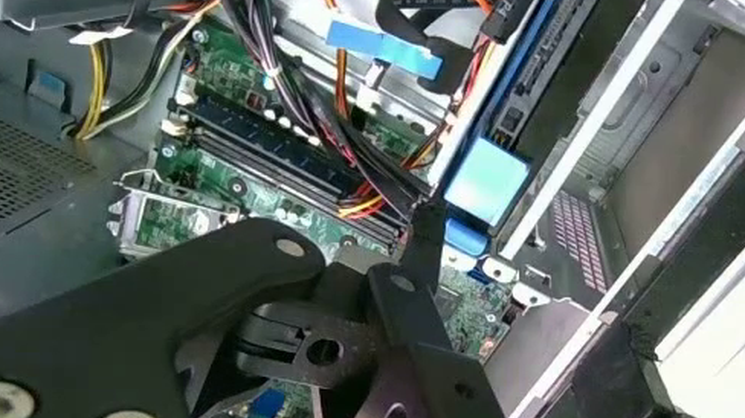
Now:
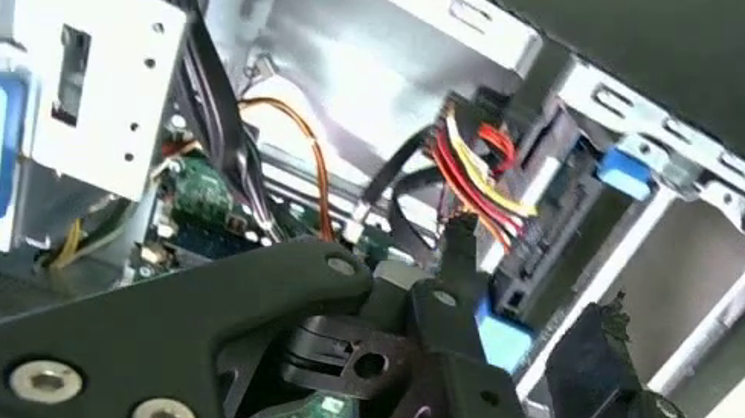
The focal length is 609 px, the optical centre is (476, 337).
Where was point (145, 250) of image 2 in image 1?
[166, 124]
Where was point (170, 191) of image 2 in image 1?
[193, 63]
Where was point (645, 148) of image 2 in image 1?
out of view
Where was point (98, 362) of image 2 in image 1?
on the gripper
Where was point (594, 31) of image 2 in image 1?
out of view
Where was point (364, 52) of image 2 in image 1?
out of view
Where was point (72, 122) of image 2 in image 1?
out of view
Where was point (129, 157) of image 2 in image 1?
out of view
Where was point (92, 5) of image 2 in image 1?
out of view
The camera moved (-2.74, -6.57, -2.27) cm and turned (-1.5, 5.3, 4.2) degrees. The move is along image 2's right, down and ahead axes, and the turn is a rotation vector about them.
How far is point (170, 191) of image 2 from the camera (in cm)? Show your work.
Match in image 1: (193, 63)
Lens distortion: small
With the camera's turn undone = (193, 63) rotated by (1.5, -5.3, -4.2) degrees = (96, 54)
Shift in y = 54 - 191 = -137 px
Pixels from centre = 54 - 337 = -283 px
Depth = (focal length * move down - pixels from centre * move ahead) / shift = (609 * (-6.57) - (-283) * (-2.27)) / (-137) = (-4001.13 - 642.41) / (-137) = -4643.54 / (-137) = 33.9 cm
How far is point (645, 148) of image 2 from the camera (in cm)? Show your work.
Match in image 1: out of view, so can't triangulate
Depth ≈ 19.5 cm
